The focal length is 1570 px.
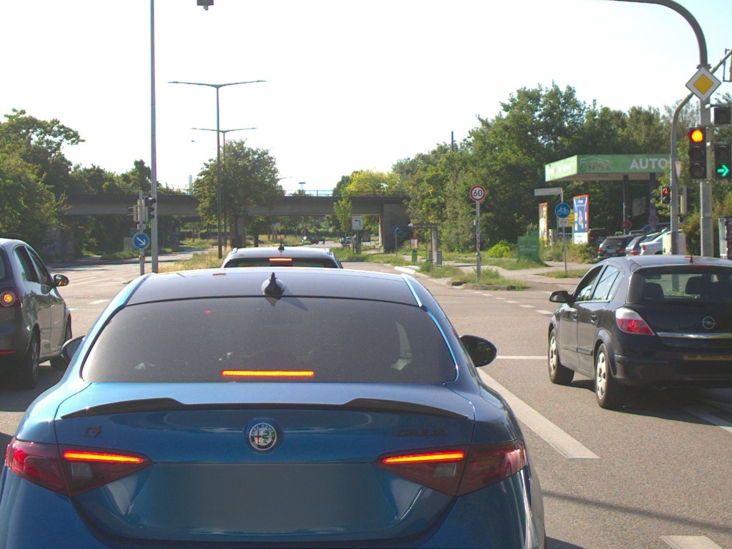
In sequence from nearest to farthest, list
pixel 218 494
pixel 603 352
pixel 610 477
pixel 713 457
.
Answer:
pixel 218 494, pixel 610 477, pixel 713 457, pixel 603 352

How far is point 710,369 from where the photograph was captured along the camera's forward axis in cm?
1404

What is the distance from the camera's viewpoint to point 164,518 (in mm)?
4589

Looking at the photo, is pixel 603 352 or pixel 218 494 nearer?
pixel 218 494

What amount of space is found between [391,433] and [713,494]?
5.68m

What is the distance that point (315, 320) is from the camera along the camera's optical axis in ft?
16.0

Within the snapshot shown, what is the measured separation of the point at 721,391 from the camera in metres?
14.1

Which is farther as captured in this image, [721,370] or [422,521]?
[721,370]

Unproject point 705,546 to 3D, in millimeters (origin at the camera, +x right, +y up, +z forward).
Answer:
(1743, -1389, 8089)

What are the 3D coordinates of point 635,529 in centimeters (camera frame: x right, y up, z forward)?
(145, -136, 848)

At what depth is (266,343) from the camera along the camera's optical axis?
190 inches

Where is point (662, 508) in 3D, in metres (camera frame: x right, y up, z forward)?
(1.74, -1.37, 9.25)

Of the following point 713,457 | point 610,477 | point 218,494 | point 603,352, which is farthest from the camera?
point 603,352

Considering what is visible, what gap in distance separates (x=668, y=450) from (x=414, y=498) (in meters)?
7.66

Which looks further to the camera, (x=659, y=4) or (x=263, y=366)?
(x=659, y=4)

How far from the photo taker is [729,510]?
9272 millimetres

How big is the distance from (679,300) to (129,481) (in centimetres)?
1033

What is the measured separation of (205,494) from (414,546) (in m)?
0.65

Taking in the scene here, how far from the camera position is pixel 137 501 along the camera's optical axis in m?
4.64

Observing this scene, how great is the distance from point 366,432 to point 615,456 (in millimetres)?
7321

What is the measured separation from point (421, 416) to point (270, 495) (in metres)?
0.53

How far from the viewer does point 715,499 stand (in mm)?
9620

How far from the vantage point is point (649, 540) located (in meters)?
8.22
